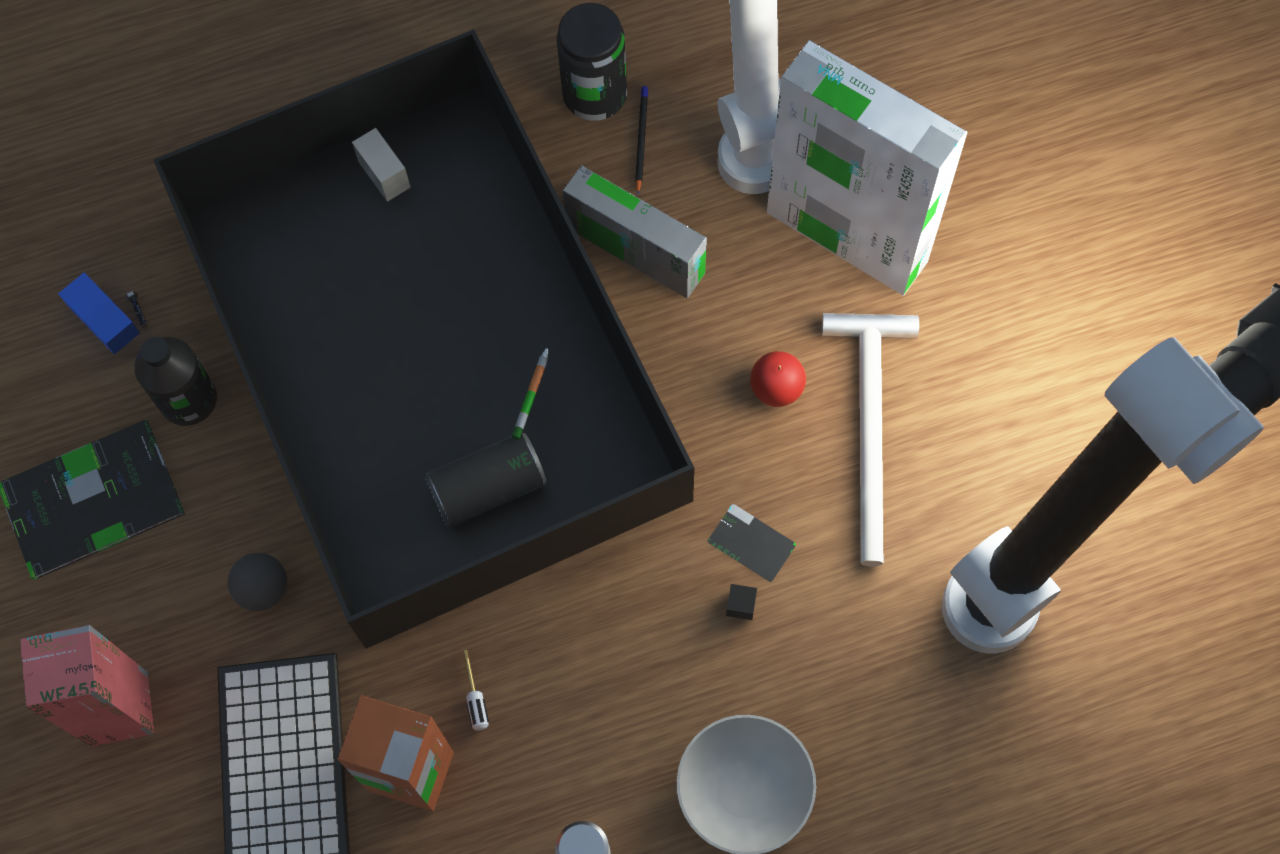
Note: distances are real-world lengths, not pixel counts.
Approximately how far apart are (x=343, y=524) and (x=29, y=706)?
0.417 metres

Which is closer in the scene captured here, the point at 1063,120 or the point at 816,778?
the point at 816,778

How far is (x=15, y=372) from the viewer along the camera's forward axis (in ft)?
7.077

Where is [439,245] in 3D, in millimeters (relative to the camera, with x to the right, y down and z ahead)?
(-239, -216, 2201)

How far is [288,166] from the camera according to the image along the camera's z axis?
7.350ft

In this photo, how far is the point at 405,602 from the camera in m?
1.950

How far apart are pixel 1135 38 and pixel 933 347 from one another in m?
0.493

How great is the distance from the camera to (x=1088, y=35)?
90.06 inches

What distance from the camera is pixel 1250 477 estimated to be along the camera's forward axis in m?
2.088

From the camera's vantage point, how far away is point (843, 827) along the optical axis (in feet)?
6.437

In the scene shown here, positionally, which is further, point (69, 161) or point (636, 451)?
point (69, 161)

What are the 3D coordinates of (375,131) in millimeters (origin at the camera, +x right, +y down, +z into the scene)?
(-315, -352, 2199)

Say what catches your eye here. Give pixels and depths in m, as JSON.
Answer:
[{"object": "box", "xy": [635, 231], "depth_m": 2.097}]

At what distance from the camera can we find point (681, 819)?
6.456 ft

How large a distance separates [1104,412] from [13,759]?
4.178 feet

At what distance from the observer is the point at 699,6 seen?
231.1cm

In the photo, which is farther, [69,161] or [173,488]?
[69,161]

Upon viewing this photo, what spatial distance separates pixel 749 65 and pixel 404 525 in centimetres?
63.8
